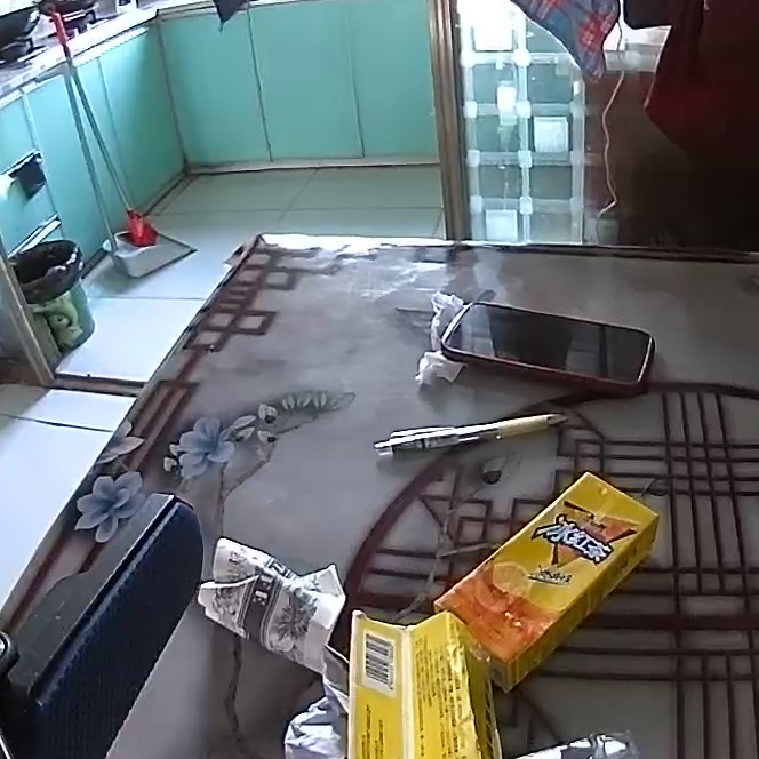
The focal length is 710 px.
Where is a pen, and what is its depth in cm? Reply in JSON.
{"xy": [468, 432], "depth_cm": 49.9}
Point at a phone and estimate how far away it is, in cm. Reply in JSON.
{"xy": [546, 341], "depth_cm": 57.4}
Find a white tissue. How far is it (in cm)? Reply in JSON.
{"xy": [439, 366], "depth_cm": 55.9}
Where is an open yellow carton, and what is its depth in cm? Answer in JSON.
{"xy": [414, 726], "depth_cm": 24.5}
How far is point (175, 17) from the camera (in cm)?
245.0
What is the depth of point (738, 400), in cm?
52.1
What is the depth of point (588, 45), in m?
1.04
